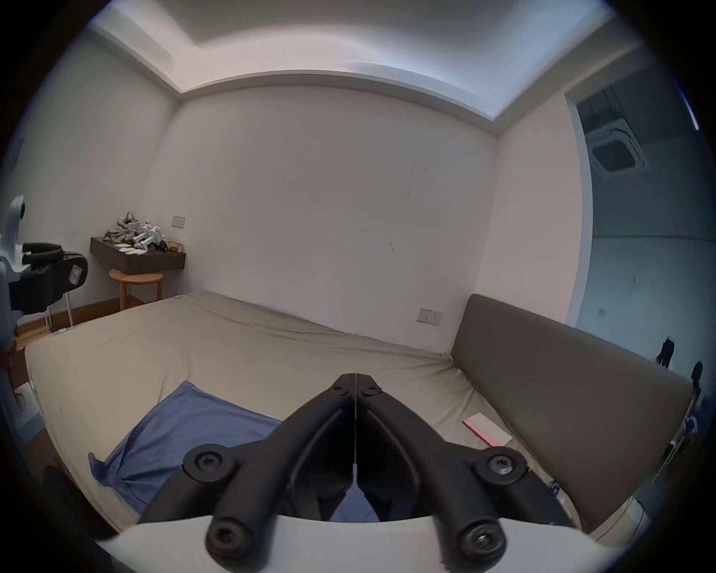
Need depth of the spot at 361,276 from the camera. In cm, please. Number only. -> 140.2
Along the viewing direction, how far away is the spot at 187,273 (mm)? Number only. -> 1397
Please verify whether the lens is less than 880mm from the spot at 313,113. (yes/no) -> No
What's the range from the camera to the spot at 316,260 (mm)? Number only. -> 1389
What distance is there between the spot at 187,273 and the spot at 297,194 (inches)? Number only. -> 45.1
